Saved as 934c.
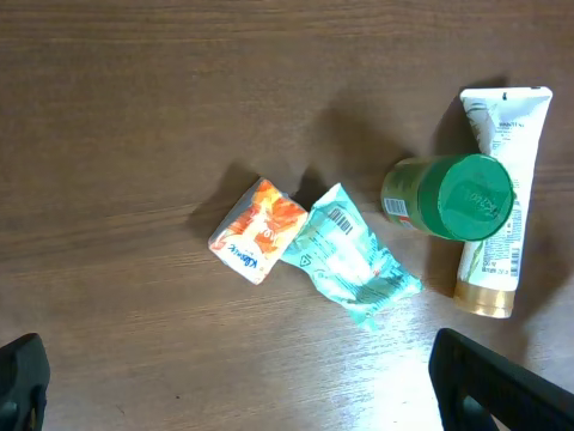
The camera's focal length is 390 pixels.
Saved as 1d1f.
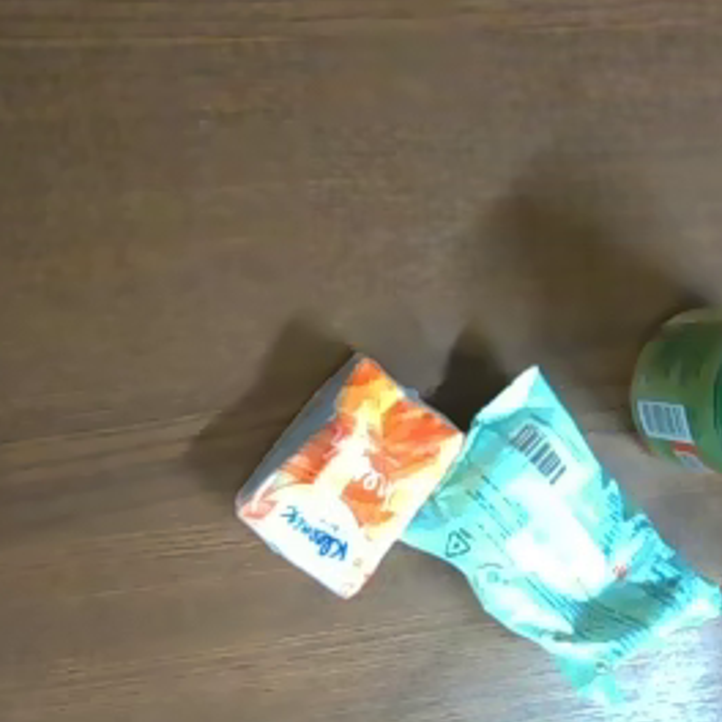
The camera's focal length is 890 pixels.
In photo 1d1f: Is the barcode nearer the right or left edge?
right
